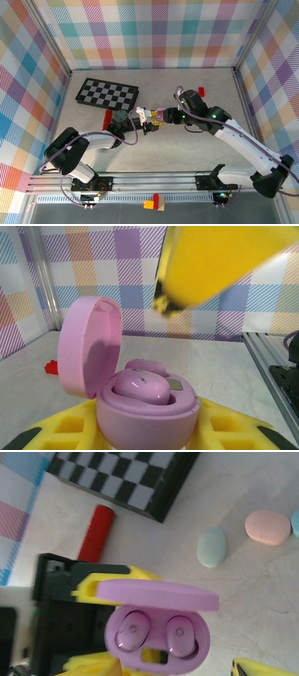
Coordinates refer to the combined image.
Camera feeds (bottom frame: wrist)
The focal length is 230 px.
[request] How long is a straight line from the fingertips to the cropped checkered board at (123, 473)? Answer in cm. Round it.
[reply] ~42 cm.
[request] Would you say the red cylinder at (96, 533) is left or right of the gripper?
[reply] Left.
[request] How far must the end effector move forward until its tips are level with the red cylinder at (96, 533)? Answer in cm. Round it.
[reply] ~37 cm.
